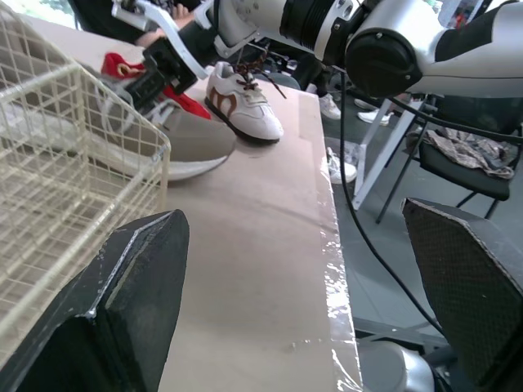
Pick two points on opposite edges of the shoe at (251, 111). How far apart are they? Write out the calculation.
Real span ≈ 13.8 cm
Edge pixels: (211, 74), (280, 138)
Span in the image = √((280 - 211)² + (138 - 74)²) = 94 px
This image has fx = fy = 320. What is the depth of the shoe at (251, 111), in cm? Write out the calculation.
Depth = focal length × real span / span in the image = 320 × 13.8 / 94 = 47.0 cm
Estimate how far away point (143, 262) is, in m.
0.065
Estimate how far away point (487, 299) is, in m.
0.063
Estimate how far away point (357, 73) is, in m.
0.260
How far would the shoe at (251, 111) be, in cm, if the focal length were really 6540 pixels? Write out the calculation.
Depth = focal length × real span / span in the image = 6540 × 13.8 / 94 = 960.1 cm
